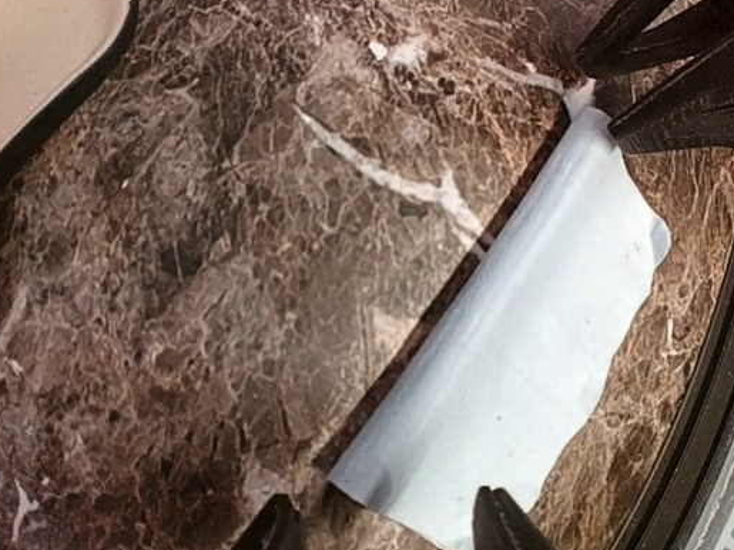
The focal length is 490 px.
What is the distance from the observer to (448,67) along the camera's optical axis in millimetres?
136

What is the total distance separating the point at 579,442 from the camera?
147mm

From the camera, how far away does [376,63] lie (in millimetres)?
128

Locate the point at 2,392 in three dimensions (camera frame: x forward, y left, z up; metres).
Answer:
(0.091, 0.086, -0.029)

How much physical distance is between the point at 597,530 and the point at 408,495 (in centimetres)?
8.8

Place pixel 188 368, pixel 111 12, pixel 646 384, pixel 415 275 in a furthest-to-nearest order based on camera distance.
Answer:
pixel 646 384, pixel 415 275, pixel 188 368, pixel 111 12

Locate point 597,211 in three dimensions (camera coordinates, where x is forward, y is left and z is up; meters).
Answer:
(0.152, -0.078, 0.021)

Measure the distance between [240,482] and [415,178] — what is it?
91 mm

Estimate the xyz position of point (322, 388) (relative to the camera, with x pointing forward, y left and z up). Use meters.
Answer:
(0.119, 0.011, -0.028)

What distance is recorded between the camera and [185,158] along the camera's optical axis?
0.359 ft

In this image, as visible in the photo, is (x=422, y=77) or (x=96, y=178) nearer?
(x=96, y=178)

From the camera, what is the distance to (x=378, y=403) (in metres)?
0.124

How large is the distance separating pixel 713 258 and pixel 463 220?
0.135 meters

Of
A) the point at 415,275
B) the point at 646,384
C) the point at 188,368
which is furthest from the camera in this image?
the point at 646,384

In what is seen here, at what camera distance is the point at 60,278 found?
98 millimetres

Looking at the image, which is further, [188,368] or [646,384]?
[646,384]

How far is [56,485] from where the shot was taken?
94mm

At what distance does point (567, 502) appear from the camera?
145mm

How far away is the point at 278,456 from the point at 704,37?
7.52 inches

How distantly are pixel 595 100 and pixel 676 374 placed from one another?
112 millimetres

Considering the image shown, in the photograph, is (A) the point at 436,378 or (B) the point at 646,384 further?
(B) the point at 646,384

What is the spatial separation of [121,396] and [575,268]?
5.32 inches

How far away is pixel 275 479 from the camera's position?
0.114 metres
